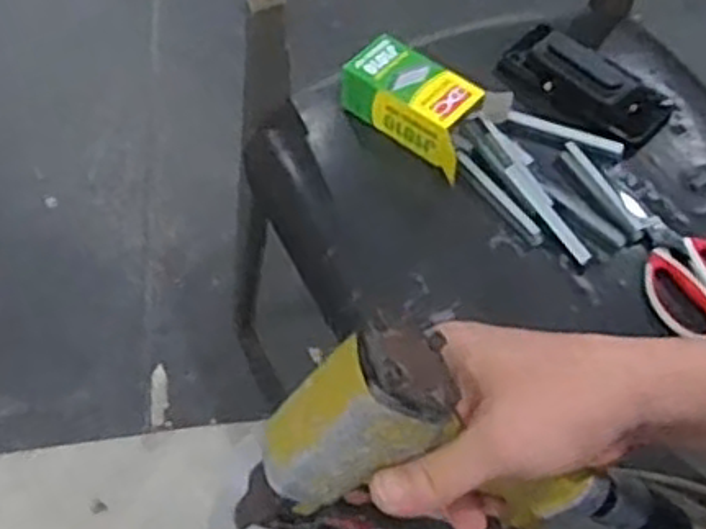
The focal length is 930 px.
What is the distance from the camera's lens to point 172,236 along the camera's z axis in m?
1.390

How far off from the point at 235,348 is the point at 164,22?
0.693m

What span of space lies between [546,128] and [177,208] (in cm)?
70.2

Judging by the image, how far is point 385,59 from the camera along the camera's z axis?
2.856 ft

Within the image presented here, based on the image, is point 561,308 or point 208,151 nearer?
point 561,308

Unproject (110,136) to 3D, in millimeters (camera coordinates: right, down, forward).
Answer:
(-397, -209, 1524)

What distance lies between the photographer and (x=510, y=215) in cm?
83.8

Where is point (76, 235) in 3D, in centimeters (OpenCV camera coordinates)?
(-41.5, -4.4, 138.6)

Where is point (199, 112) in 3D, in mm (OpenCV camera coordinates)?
(-258, -255, 1565)

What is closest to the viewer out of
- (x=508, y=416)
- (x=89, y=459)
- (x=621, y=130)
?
(x=508, y=416)

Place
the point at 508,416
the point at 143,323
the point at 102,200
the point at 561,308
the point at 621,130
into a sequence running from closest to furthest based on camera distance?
the point at 508,416
the point at 561,308
the point at 621,130
the point at 143,323
the point at 102,200

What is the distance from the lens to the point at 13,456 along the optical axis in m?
1.169

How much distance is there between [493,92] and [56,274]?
0.740 m

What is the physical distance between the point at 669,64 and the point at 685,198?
0.195m

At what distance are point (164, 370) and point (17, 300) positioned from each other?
0.823ft

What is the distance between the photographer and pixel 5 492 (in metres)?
1.142

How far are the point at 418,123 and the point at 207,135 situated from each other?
75.8 centimetres

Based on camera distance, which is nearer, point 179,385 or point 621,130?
point 621,130

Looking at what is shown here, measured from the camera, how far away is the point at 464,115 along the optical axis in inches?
33.14

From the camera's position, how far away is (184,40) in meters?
1.657

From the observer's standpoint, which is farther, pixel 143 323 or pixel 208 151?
pixel 208 151

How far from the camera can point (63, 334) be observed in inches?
50.14

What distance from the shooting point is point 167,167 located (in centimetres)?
148.5
